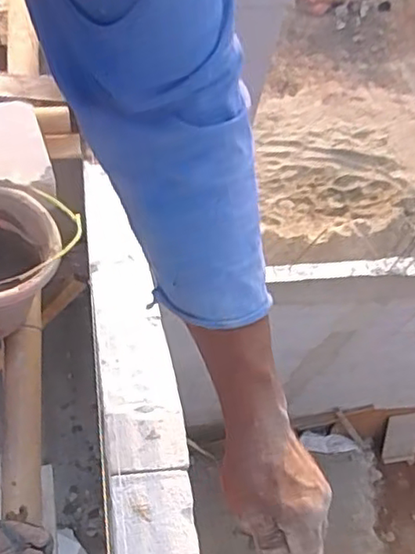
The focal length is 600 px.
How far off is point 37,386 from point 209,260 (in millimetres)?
798

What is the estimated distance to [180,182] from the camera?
400 millimetres

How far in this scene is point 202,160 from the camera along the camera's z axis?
393mm

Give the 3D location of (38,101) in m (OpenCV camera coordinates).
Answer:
(-0.384, -0.380, 1.457)

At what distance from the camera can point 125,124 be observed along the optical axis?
1.280 ft

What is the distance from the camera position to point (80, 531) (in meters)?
2.668

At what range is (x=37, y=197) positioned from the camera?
3.513 feet

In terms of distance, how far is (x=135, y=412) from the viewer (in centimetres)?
73.5

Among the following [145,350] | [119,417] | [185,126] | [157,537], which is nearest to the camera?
[185,126]

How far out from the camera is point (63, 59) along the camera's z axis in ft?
1.239

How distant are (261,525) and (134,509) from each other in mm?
299

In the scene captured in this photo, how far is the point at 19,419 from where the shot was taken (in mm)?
1051

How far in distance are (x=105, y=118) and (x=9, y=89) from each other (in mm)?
1160

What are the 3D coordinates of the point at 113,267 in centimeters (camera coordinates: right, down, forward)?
(-15.9, -1.3, 103.4)

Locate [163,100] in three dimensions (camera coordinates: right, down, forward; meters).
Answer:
(-0.027, -0.095, 0.378)

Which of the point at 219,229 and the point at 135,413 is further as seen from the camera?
the point at 135,413

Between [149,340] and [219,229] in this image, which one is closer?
[219,229]

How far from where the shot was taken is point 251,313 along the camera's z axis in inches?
16.46

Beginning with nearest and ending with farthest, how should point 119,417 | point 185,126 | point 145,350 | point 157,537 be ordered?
point 185,126 → point 157,537 → point 119,417 → point 145,350

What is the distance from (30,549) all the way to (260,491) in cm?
66.7

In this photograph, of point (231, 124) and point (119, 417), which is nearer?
point (231, 124)

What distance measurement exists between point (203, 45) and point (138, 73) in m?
0.037

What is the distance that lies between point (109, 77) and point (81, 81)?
0.024m
